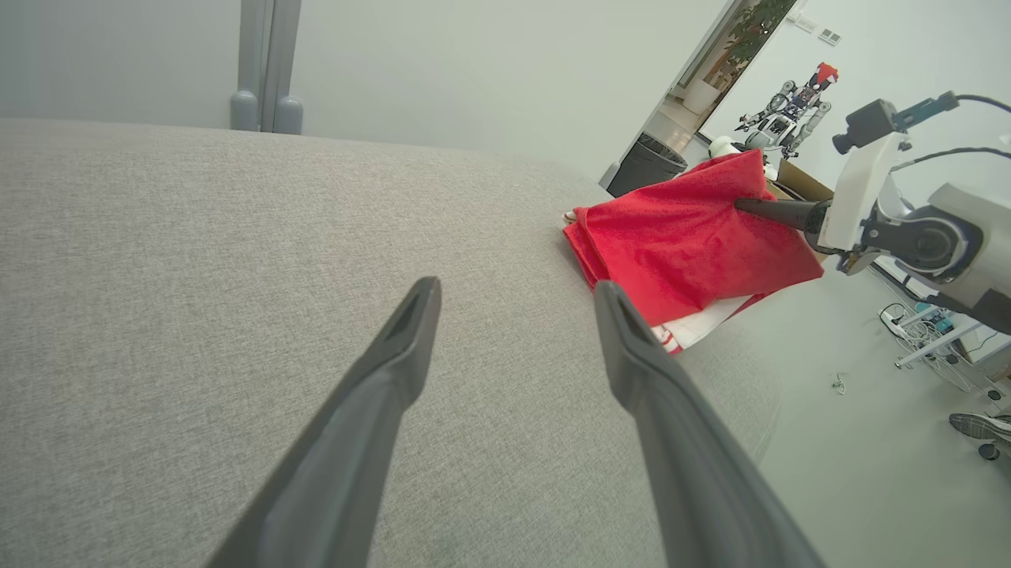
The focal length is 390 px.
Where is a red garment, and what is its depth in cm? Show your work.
Pixel: (689, 251)
Edges: (668, 182), (712, 301)
Size in pixels = √((712 − 668)² + (301 − 182)²) = 127 px
True size ≈ 12.7 cm
Distance = focal length × true size / size in pixels = 390 × 12.7 / 127 = 39.0 cm
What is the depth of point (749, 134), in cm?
308.1
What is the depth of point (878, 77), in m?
2.750
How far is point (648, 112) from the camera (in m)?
1.136
